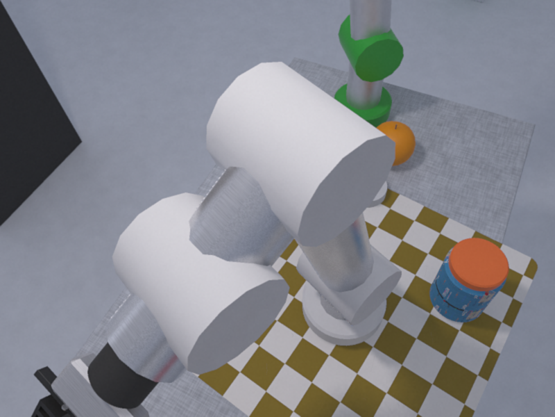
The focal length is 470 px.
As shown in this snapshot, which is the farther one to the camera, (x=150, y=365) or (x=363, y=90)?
(x=363, y=90)

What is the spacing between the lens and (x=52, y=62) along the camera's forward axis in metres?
2.149

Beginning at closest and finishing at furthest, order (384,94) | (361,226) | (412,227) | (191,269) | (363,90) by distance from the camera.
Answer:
(191,269) < (361,226) < (412,227) < (363,90) < (384,94)

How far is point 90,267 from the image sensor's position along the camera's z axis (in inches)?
60.07

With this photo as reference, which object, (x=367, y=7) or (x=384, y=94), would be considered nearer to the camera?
(x=367, y=7)

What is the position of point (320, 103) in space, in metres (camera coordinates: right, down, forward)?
(0.028, -0.068, 0.300)

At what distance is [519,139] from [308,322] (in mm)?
539

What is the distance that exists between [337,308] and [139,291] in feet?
1.016

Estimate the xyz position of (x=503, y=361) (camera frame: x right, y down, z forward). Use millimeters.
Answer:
(627, 423, 1292)

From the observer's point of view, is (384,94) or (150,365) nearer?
(150,365)

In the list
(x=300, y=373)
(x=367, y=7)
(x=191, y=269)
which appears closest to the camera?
(x=191, y=269)

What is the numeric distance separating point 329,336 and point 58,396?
0.372 meters

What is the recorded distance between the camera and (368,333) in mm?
646

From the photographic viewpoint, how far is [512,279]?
27.95 inches

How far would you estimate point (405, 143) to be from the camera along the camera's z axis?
2.601 feet

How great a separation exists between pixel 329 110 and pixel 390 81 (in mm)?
1784

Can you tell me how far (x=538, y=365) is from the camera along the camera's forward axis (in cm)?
128.1

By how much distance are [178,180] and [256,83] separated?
1447 millimetres

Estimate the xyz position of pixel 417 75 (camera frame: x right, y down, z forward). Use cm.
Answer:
(59.3, -56.3, 197.3)

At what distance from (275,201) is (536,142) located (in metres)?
1.744

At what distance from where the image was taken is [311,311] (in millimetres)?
661

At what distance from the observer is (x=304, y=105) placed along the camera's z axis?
0.297 metres

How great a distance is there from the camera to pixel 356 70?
0.781 metres
